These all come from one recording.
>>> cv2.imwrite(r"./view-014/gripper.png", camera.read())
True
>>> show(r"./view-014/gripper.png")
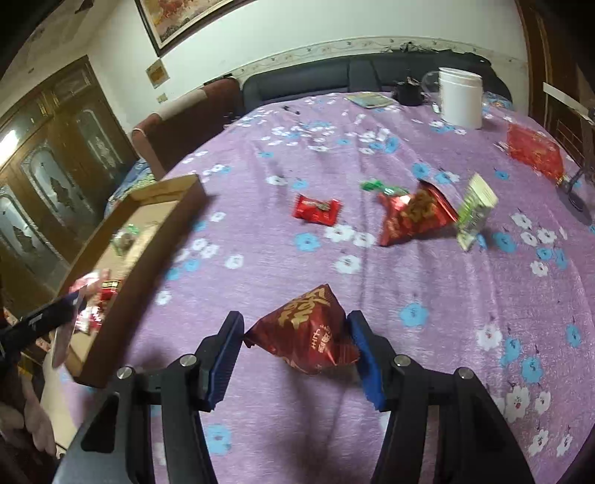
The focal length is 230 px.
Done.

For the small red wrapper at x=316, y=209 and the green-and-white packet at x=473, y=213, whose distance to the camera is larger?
The small red wrapper
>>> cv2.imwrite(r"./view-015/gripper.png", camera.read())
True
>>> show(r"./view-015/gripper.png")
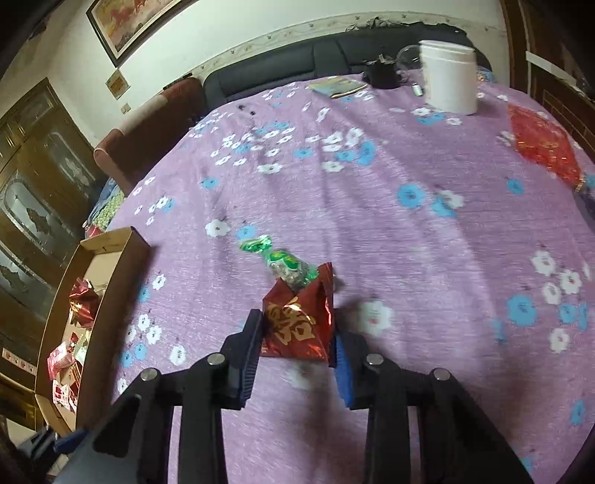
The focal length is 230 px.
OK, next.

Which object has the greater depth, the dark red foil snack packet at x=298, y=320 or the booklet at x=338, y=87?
The booklet
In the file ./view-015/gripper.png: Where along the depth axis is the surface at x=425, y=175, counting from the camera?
~0.170 meters
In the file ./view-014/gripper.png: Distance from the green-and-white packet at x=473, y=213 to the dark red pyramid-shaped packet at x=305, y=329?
~0.146 meters
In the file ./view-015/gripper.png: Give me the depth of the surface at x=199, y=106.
~1.336 meters
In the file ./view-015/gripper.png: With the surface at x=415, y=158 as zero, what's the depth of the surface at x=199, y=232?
~0.041 meters
